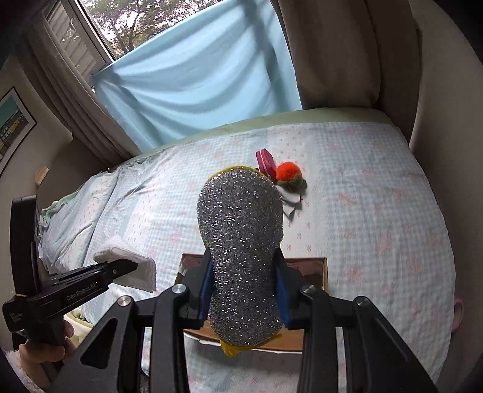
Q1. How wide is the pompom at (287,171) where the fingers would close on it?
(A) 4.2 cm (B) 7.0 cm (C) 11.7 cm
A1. B

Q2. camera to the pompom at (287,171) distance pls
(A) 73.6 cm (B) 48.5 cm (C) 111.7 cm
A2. B

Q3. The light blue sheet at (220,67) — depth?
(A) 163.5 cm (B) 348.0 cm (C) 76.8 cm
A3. C

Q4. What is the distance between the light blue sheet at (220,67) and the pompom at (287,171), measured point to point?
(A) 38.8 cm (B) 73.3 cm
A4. B

